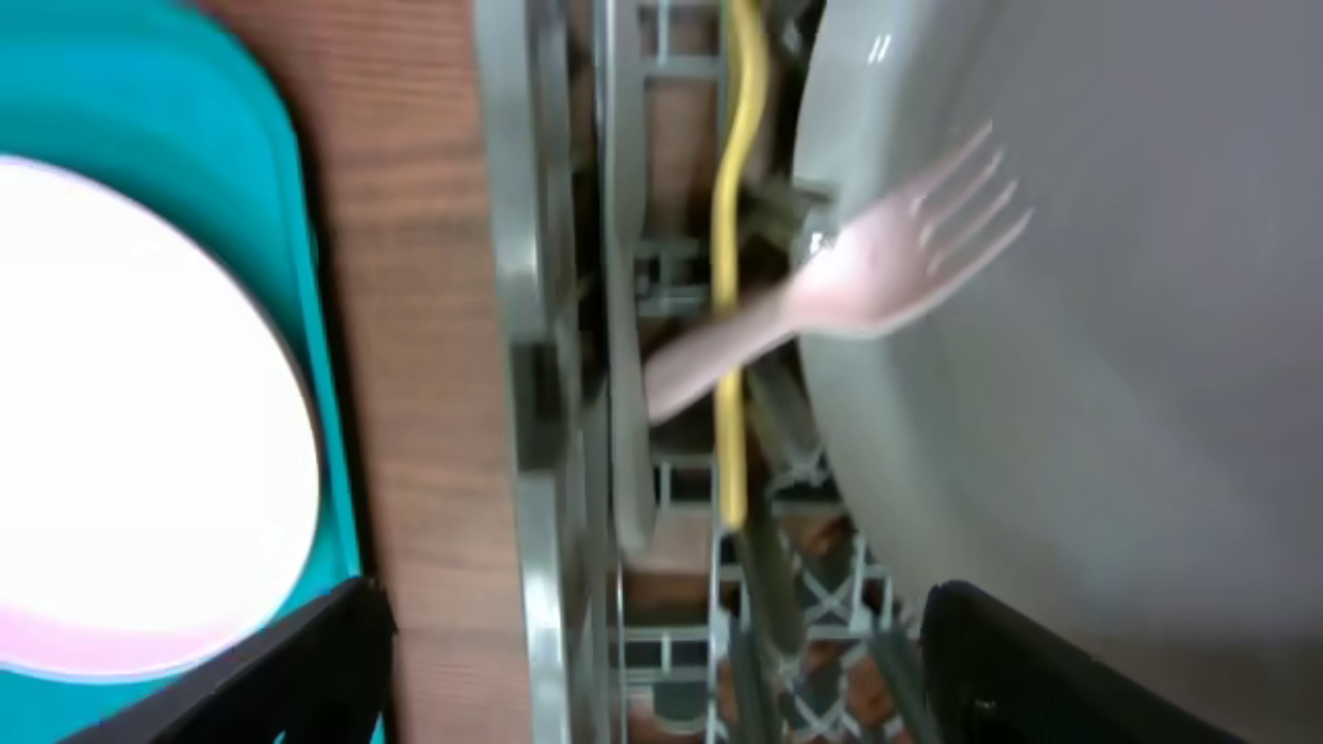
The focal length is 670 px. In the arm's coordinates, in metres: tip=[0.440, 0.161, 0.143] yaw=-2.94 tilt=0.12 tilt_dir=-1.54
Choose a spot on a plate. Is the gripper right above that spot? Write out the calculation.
Plate: pixel (162, 472)
Spot straight below the gripper: (649, 376)
Gap right in the image ~ -0.179 m
Gap up in the image ~ -0.048 m
Image right, in the arm's axes = (cos(yaw), sin(yaw)) = (cos(-2.94), sin(-2.94)) = (-0.980, -0.200)
Image up, in the arm's axes = (-sin(yaw), cos(yaw)) = (0.200, -0.980)
Move = gap right * image right + gap up * image up = -0.179 * (-0.980, -0.200) + (-0.048) * (0.200, -0.980) = (0.166, 0.083) m
Target = tip + move = (0.440, 0.161) + (0.166, 0.083) = (0.606, 0.244) m
Distance to move = sqrt(0.166**2 + 0.083**2) = 0.186 m
Lined up (within 0.02 m)? 0.186 >= 0.02, so no
